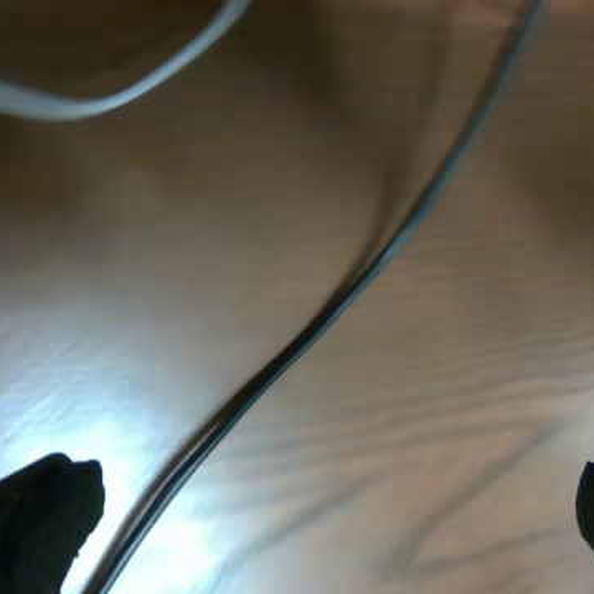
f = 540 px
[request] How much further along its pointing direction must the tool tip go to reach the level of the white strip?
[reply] 3.5 in
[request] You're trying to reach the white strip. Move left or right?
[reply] left
